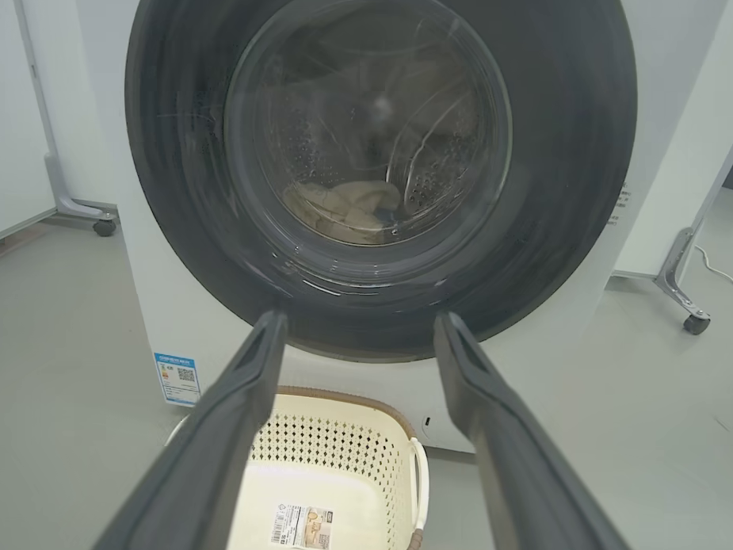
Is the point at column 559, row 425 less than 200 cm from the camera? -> yes
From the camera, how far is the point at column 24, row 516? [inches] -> 19.8 in
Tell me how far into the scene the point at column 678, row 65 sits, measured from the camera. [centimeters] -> 33.1 cm
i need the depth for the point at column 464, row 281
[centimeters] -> 43.5 cm
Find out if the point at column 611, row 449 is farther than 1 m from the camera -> no
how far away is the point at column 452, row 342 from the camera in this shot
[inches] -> 3.7 in
